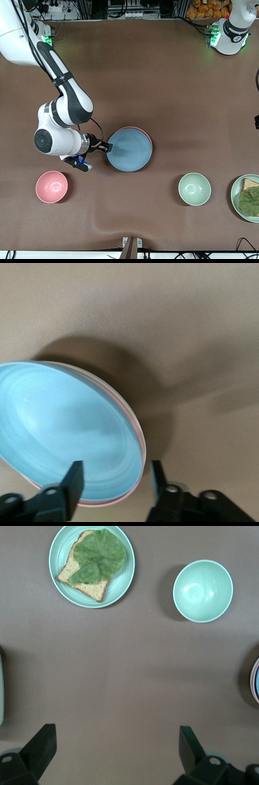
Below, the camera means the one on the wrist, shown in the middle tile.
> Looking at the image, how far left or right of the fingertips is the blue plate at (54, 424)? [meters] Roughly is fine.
0.08 to the left
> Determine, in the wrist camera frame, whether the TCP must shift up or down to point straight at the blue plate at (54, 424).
up
